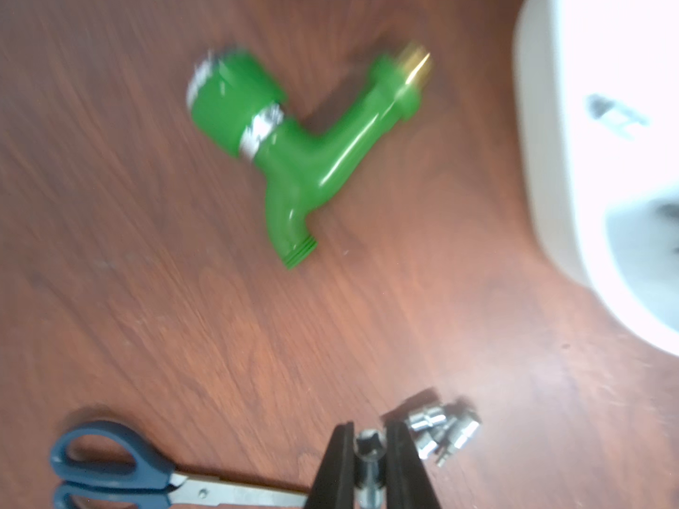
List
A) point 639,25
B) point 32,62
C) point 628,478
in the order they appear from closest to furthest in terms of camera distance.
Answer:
1. point 639,25
2. point 628,478
3. point 32,62

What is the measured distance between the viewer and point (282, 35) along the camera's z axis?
0.161 m

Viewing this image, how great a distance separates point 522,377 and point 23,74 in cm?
31.1

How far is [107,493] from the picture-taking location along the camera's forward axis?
200 millimetres

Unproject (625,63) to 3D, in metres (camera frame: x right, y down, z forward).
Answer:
(0.131, -0.082, 0.131)

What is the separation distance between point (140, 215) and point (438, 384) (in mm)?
187

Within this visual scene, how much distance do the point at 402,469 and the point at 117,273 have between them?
7.51 inches

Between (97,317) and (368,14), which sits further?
(97,317)

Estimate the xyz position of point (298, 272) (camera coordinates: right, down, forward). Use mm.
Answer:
(-21, 9, 176)

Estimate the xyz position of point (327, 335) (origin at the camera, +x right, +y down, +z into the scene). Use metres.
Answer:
(-0.006, 0.042, 0.177)

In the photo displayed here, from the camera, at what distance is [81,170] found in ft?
0.630

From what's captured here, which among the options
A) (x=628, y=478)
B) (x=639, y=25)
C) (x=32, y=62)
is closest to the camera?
(x=639, y=25)

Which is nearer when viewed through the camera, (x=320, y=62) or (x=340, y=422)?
(x=320, y=62)

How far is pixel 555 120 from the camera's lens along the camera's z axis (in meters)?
0.094

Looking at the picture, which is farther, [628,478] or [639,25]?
[628,478]

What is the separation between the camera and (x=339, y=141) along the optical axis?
142mm

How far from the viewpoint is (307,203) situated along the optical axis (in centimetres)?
15.1

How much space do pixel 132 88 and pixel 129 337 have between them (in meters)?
0.130

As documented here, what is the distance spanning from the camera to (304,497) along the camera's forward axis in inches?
7.43

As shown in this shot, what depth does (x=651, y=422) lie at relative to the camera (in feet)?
0.494

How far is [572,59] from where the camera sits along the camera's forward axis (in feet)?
0.279

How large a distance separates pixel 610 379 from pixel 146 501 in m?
0.270

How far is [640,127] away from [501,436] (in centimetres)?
16.2
